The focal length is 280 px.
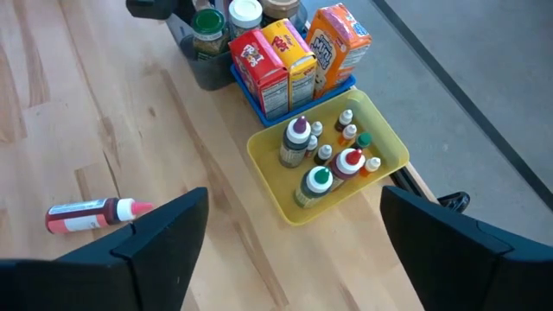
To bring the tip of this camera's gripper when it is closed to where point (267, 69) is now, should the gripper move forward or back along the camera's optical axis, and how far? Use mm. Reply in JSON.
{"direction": "forward", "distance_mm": 213}

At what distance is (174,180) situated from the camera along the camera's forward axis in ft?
1.308

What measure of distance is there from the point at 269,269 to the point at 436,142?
1377 mm

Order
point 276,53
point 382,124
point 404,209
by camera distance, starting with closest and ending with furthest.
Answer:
point 404,209 < point 276,53 < point 382,124

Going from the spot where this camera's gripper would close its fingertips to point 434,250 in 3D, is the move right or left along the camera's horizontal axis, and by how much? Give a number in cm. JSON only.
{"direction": "right", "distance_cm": 3.4}

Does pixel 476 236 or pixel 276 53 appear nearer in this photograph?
pixel 476 236

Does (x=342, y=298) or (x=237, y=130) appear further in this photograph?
(x=237, y=130)

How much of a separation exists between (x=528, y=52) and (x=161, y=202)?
226.8 centimetres

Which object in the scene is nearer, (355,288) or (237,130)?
(355,288)

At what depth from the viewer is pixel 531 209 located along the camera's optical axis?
52.60 inches

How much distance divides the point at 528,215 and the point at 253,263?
1.570m

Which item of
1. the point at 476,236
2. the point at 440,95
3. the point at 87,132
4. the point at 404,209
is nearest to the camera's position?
the point at 476,236

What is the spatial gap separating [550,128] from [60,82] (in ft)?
6.981

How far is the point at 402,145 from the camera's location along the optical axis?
36.7 cm

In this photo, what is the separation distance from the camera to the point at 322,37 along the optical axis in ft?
1.220

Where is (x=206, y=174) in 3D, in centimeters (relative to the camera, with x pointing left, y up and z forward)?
(9.8, -2.7, 40.5)

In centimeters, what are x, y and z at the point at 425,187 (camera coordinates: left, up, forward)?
(-22.4, -4.7, 41.3)

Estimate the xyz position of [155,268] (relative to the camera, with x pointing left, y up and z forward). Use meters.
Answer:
(0.029, -0.027, 0.068)

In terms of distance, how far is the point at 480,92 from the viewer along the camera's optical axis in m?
1.569

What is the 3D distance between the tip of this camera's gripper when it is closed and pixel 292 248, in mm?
288

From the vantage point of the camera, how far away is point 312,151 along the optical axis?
0.407 metres

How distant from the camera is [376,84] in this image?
1535mm

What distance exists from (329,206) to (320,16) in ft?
0.800

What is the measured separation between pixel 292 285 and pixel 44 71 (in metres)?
0.501

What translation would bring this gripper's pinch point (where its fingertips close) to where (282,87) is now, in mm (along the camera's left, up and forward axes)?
(0, 102, 241)

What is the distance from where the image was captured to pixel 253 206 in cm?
39.4

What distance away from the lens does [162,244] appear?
7.1 centimetres
